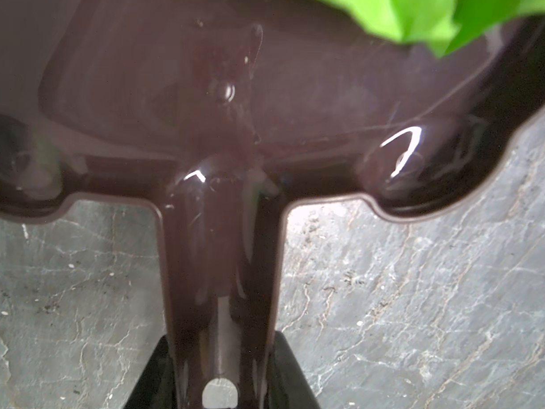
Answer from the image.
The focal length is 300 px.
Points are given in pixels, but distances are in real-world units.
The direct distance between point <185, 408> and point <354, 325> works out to 9.1 centimetres.
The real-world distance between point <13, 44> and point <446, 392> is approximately 22.1 centimetres.
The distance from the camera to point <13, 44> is 5.9 centimetres.
